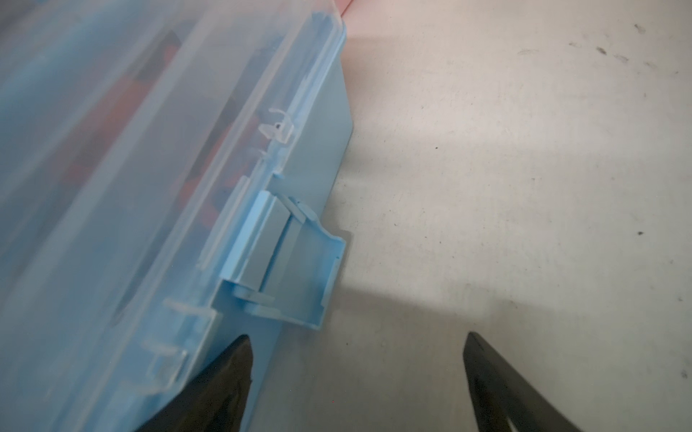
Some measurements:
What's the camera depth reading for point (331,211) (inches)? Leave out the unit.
6.6
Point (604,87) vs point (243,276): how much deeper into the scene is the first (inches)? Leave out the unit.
3.7
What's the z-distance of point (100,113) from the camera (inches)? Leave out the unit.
2.4
